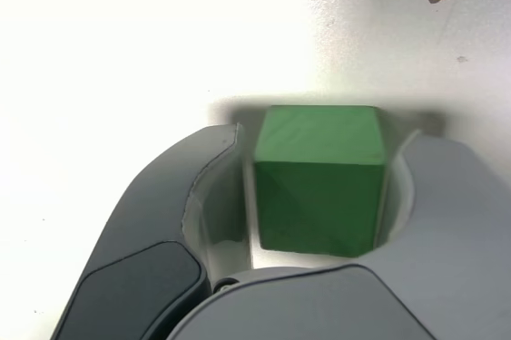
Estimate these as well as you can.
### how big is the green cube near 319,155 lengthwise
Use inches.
2 in.

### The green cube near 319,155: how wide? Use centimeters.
4 cm.

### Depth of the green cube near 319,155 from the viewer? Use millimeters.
108 mm.

